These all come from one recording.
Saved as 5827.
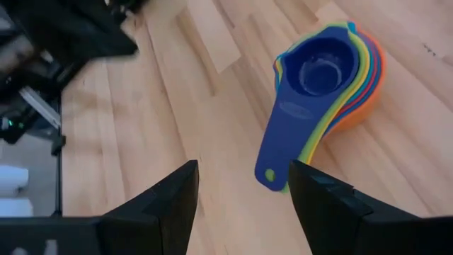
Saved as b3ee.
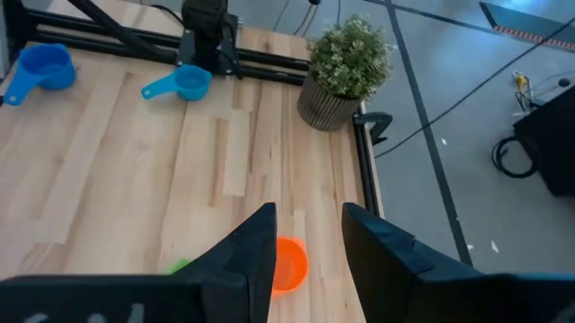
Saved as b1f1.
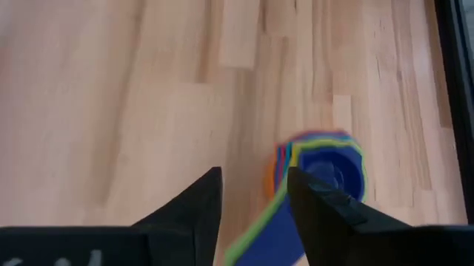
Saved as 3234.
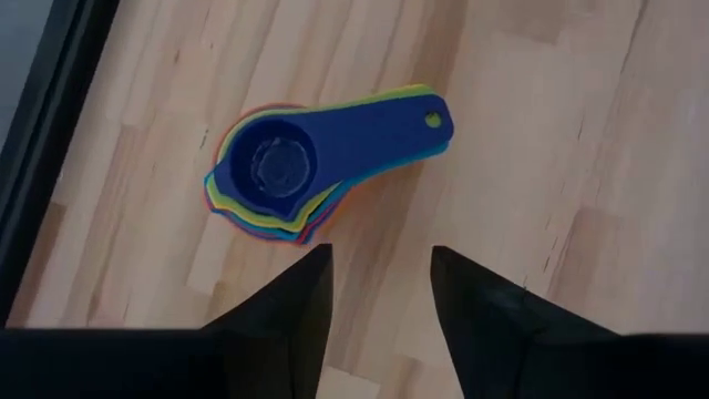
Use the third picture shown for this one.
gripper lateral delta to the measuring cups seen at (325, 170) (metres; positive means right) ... 0.064
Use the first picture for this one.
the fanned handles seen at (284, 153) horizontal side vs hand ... right
